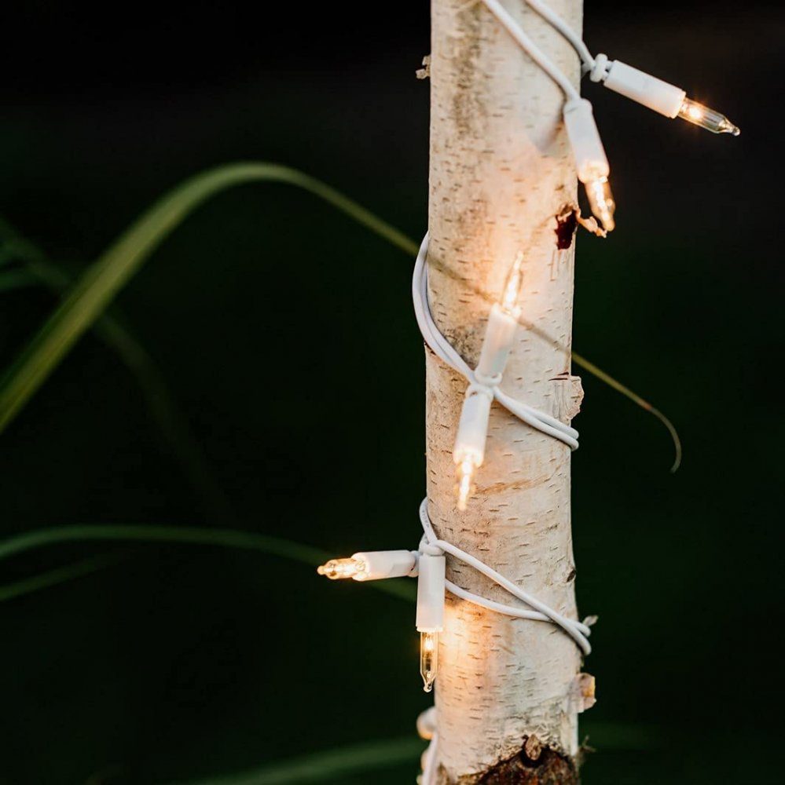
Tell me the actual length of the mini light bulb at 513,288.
2.1 centimeters.
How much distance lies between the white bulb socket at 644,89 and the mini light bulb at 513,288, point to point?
8.0 centimeters.
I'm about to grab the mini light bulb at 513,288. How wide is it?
0.5 centimeters.
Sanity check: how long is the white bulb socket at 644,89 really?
2.6 centimeters.
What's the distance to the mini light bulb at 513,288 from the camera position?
50.4 centimeters.
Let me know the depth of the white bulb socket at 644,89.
51.0 centimeters.
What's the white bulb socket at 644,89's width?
1.0 centimeters.
